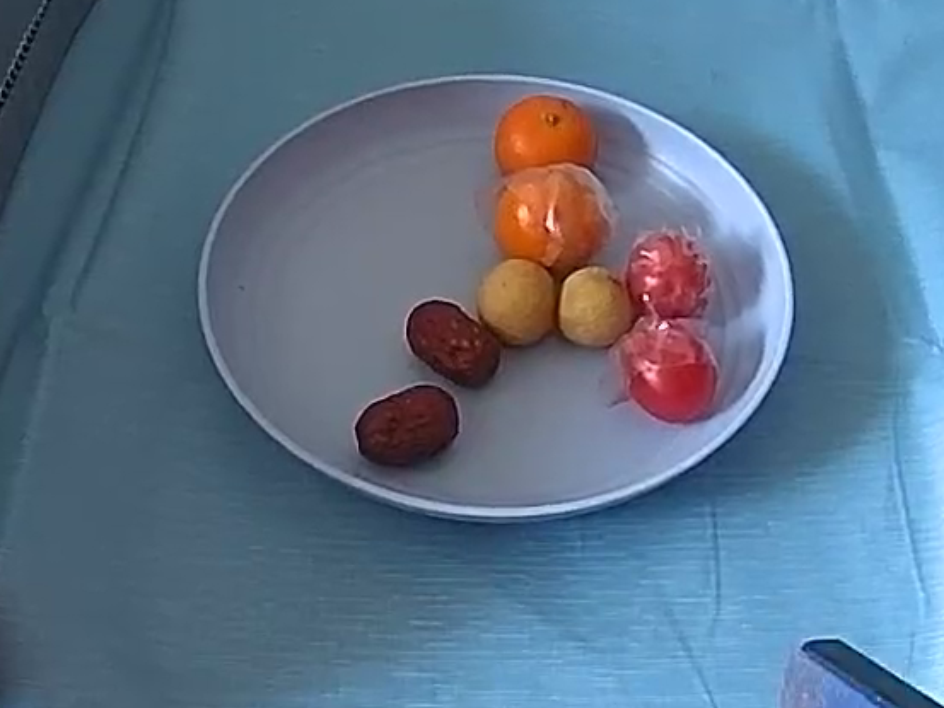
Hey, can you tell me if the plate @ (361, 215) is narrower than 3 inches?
No
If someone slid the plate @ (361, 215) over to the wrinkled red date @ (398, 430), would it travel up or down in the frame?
down
